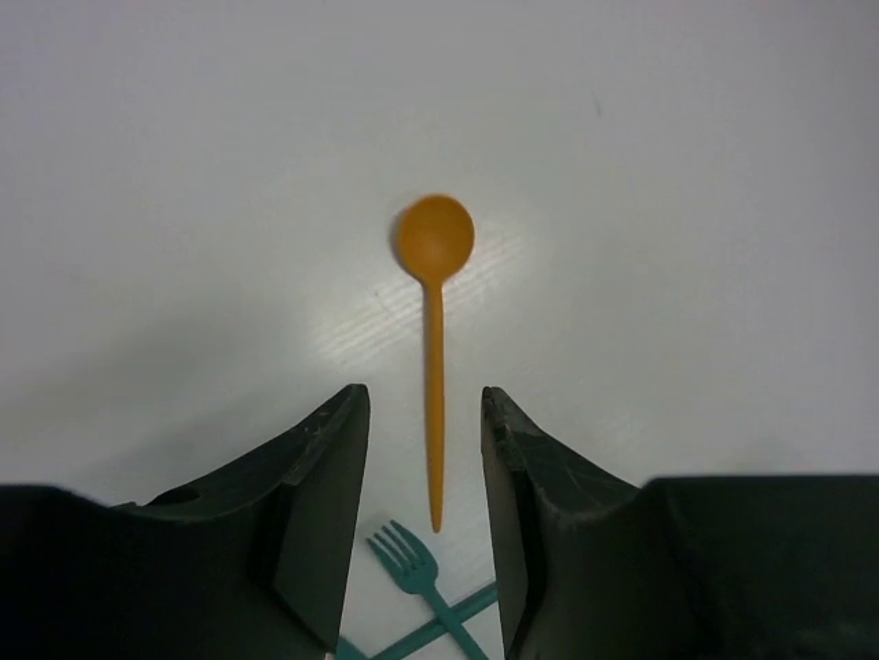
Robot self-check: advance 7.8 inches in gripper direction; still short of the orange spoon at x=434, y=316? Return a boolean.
false
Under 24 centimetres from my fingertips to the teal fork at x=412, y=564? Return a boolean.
true
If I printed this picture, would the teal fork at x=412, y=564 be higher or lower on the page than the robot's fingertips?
lower
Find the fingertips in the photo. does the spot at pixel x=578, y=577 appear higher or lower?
lower
